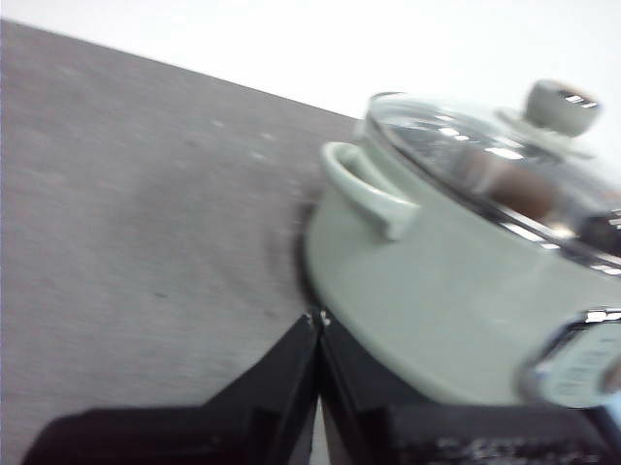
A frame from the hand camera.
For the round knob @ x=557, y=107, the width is 0.026m.
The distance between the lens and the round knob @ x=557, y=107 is 0.272m.
